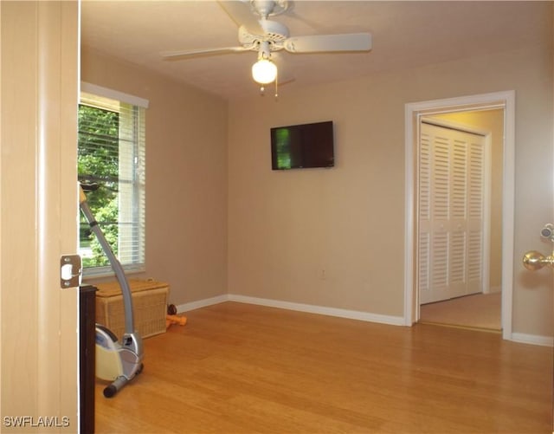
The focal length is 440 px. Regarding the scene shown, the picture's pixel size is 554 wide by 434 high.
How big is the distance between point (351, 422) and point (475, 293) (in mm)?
4464

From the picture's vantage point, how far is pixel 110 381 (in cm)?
292

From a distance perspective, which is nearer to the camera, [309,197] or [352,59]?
[352,59]

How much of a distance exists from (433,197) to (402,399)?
3.37m

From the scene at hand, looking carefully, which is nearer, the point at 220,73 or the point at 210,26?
the point at 210,26

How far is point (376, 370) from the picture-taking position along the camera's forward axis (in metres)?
3.15

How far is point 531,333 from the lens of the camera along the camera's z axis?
3797mm

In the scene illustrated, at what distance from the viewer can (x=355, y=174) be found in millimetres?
4727

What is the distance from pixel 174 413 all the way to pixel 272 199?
3.20 m

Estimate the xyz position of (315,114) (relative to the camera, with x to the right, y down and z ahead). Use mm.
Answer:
(436, -1156, 4953)

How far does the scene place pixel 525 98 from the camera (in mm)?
3832

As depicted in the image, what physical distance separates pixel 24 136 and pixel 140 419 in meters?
2.00

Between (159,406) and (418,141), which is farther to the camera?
(418,141)

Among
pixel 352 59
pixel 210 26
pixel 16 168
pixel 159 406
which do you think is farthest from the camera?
pixel 352 59

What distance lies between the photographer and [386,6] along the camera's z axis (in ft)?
9.91

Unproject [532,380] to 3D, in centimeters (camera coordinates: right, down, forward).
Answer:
(172, 110, 295)

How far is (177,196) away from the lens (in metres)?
4.87

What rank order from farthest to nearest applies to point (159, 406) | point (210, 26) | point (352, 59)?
point (352, 59)
point (210, 26)
point (159, 406)

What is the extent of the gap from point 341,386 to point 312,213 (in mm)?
2456

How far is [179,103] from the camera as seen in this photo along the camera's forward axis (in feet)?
16.0

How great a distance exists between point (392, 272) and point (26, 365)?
405 cm

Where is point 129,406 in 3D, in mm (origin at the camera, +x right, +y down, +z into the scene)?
(-855, 1098, 2535)

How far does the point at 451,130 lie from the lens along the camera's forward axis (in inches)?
225
